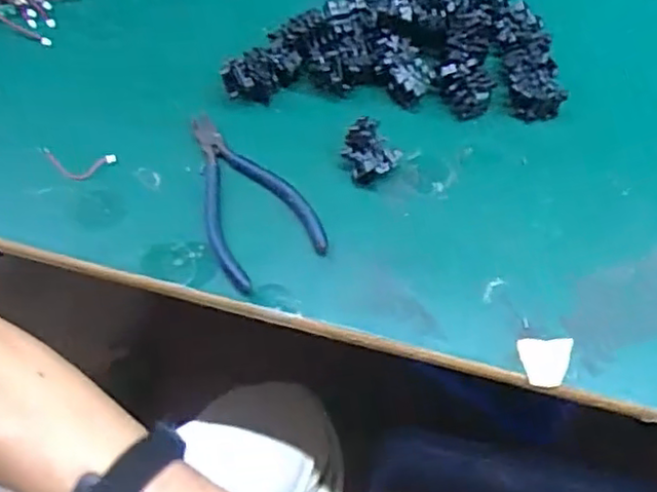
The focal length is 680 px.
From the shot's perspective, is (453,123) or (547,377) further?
(453,123)

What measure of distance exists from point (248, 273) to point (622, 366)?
21.2cm

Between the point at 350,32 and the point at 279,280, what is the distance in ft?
0.573

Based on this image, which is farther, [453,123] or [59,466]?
[453,123]

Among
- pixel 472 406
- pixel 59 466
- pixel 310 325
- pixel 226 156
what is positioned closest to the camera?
pixel 59 466

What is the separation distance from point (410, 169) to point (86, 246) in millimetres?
199

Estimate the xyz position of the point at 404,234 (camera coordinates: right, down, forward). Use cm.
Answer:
(4.6, -0.7, 40.7)

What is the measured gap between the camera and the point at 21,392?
0.343m

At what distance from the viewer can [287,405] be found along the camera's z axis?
659 mm

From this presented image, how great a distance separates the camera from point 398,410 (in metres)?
0.766

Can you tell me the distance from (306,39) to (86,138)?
155 millimetres

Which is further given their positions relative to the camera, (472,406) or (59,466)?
(472,406)

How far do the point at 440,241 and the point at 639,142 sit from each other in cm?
15.2

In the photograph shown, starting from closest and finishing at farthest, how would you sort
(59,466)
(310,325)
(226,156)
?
(59,466), (310,325), (226,156)

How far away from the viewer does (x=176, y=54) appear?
0.470 meters

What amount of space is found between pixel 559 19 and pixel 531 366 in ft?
0.844

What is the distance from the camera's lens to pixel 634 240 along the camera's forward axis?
40.4 centimetres

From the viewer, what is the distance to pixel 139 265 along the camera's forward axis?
1.289ft

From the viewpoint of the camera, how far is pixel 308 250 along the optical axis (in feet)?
1.314

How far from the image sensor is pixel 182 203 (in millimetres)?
414

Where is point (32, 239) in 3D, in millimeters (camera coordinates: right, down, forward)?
(-174, -4, 401)

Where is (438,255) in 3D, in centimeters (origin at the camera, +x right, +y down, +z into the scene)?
(6.5, 0.5, 39.9)

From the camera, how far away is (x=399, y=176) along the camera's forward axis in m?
0.420
